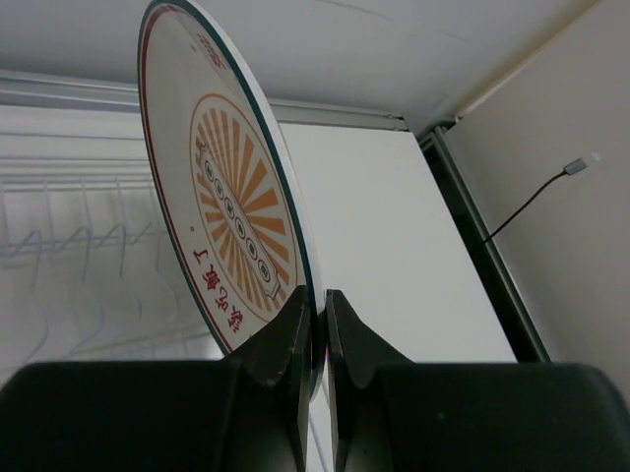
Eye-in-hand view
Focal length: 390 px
Question: Compare the depth of the sunburst plate near [230, 217] and the dish rack near [88, 256]; which is closer to the camera?
Answer: sunburst plate

Question: Compare the depth of pixel [472, 320] and pixel [547, 335]; which is closer to the camera?
Answer: pixel [472, 320]

Question: Compare the depth of pixel [83, 107] and pixel [373, 25]; which is closer to the camera?
Answer: pixel [83, 107]

Question: How far off is pixel [323, 269] from whoever took this picture? Answer in m. No need to be exact. Leave out the unit.
Answer: 0.50

Question: What's the depth to pixel [57, 95]? Answer in m. No need to be exact. Leave out the unit.
Answer: 0.42

Question: Tell me the distance from the camera to pixel [126, 62]. Answer in m. No need to be exact. Leave out the unit.
Answer: 0.46

